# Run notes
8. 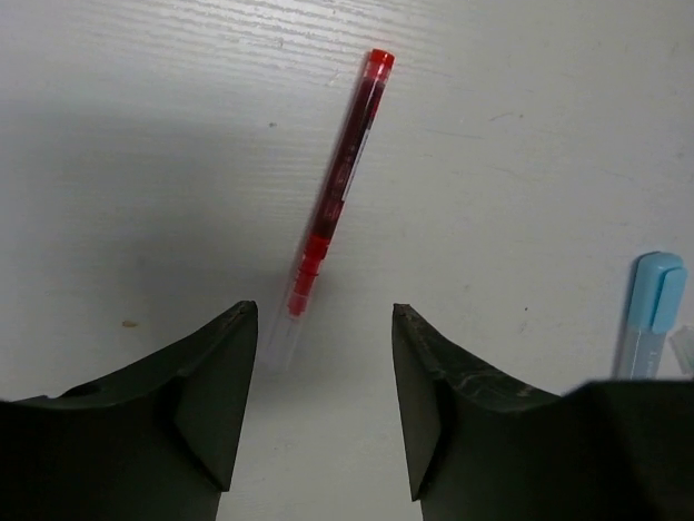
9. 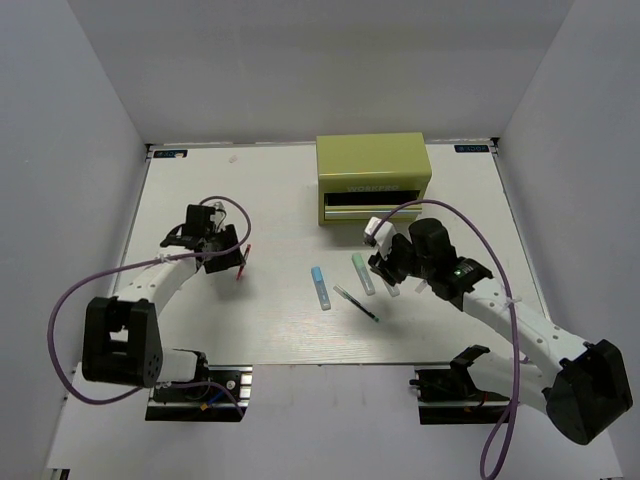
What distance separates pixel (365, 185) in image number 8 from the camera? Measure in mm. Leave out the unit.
187
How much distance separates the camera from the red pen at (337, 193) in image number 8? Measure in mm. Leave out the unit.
179
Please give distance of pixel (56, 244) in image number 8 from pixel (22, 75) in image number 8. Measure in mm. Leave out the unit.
58
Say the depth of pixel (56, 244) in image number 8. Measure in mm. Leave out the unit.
161
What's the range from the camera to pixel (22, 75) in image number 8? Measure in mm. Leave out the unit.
139
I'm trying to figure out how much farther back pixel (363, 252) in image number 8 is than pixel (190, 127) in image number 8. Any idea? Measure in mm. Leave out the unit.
39
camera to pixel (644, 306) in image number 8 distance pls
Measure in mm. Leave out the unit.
249
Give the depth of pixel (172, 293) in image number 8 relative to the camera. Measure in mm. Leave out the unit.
180
